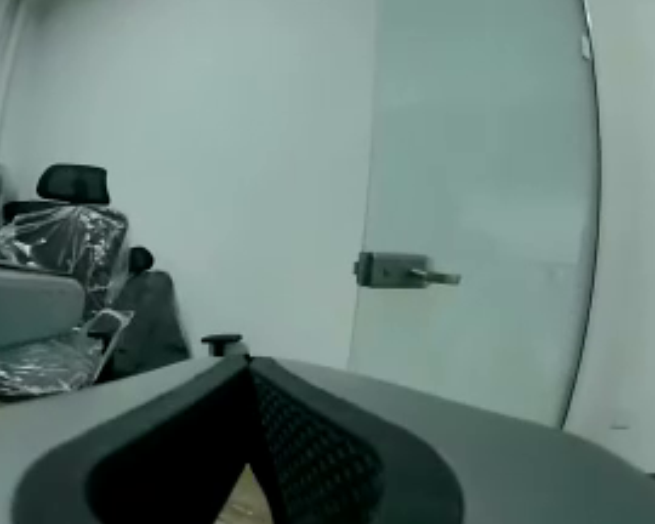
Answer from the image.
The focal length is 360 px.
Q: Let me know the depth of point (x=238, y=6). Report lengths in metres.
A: 1.49
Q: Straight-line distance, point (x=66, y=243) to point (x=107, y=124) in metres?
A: 0.93
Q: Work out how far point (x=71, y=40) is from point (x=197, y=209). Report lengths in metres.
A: 1.59
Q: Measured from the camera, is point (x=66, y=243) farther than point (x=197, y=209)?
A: no
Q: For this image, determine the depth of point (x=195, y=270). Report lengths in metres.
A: 1.66
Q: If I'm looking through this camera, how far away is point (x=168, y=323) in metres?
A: 1.64
